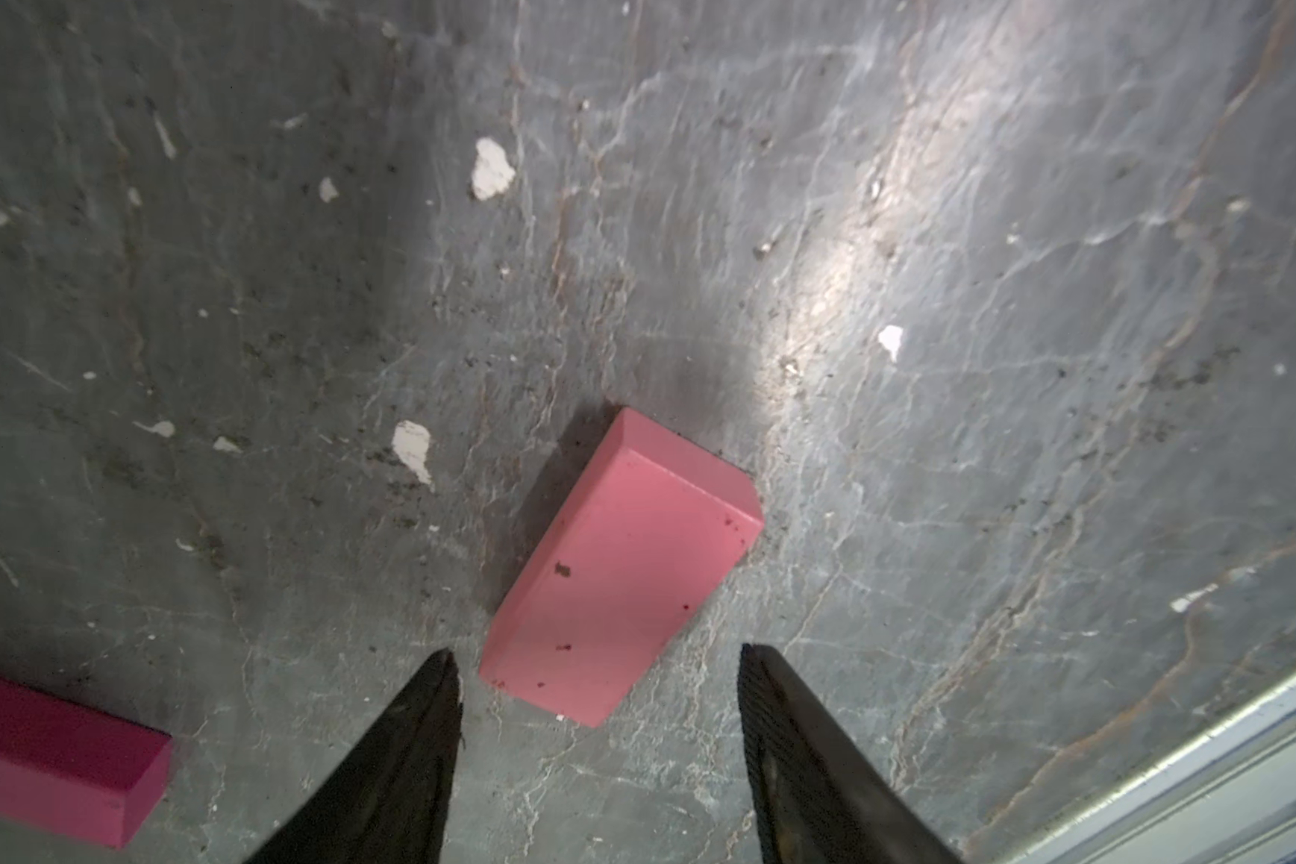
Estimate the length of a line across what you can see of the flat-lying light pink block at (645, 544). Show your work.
True span ≈ 6.2 cm
Edge pixels: (544, 709), (703, 450)
Apparent span = √((703 - 544)² + (709 - 450)²) = 304 px
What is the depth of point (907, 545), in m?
0.10
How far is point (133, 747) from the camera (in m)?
0.14
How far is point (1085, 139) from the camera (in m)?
0.07
